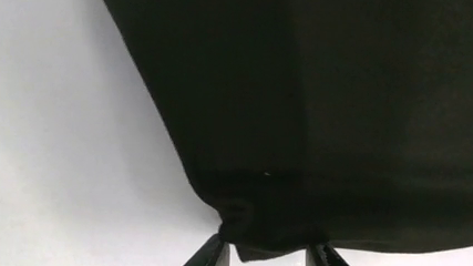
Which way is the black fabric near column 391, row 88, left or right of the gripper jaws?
Right.

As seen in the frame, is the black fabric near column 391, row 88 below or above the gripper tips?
Above.

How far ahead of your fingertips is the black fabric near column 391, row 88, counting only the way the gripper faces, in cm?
Approximately 1.8 cm.

